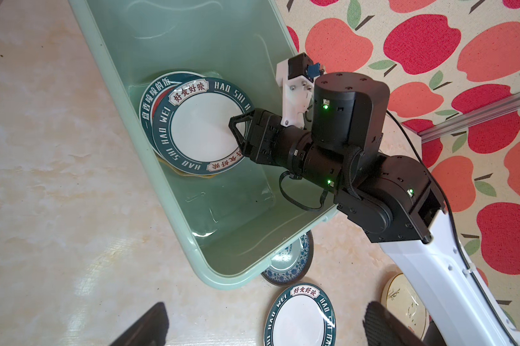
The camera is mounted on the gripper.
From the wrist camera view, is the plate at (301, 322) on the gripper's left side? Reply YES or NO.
NO
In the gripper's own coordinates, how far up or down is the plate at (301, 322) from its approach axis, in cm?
36.1 cm down
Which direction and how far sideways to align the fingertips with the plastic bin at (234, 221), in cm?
6.2 cm to the left
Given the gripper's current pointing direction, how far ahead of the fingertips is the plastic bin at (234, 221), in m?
0.304 m
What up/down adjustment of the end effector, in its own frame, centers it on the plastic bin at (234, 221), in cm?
16.4 cm down
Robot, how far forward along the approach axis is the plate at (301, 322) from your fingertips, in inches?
9.2 in
